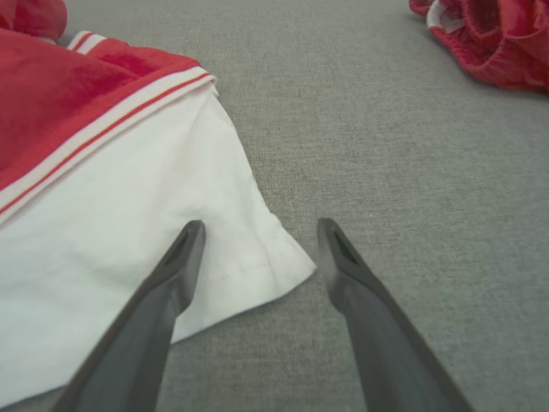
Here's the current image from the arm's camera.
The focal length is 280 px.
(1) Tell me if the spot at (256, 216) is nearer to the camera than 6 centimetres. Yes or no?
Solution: no
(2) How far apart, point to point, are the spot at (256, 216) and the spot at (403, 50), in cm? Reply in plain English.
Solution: The straight-line distance between the spot at (256, 216) and the spot at (403, 50) is 17.2 centimetres.
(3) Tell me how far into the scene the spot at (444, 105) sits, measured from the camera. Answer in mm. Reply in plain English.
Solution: Seen from the camera, the spot at (444, 105) lies at a depth of 169 millimetres.
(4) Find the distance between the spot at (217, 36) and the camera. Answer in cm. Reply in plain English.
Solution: Measured from the camera, the spot at (217, 36) is 20.5 centimetres away.
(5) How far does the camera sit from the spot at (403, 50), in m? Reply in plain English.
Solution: From where the picture was taken, the spot at (403, 50) is about 0.203 metres away.
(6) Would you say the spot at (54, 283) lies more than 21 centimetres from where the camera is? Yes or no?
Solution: no
